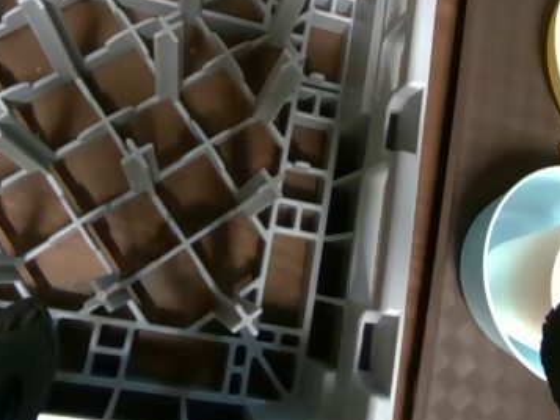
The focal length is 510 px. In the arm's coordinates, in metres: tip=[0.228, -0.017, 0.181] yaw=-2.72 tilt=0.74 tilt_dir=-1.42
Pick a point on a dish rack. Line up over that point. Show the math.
Dish rack: pixel (270, 193)
Spot straight below the gripper: (207, 296)
Error right in the picture ≈ 0.022 m
Error up in the picture ≈ 0.046 m
Picture right, in the arm's axes = (cos(yaw), sin(yaw)) = (cos(-2.72), sin(-2.72)) = (-0.912, -0.409)
Picture up, in the arm's axes = (-sin(yaw), cos(yaw)) = (0.409, -0.912)
Move = error right · picture right + error up · picture up = 0.022 · (-0.912, -0.409) + 0.046 · (0.409, -0.912) = (-0.001, -0.051) m
Target = tip + move = (0.228, -0.017) + (-0.001, -0.051) = (0.227, -0.068) m
Length of the move = √((-0.001)² + (-0.051)²) = 0.051 m
Lined up before moving (within 0.02 m)? 0.051 ≥ 0.02, so no
